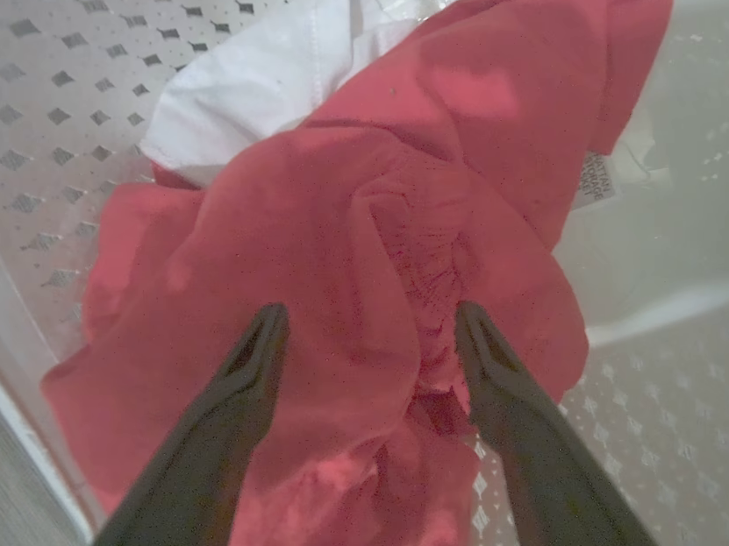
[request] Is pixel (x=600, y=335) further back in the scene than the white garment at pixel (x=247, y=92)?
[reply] yes
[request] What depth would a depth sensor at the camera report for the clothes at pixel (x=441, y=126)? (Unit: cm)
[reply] About 12.9 cm from the camera.
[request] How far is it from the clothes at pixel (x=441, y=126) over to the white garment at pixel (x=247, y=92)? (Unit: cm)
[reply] approx 7.9 cm
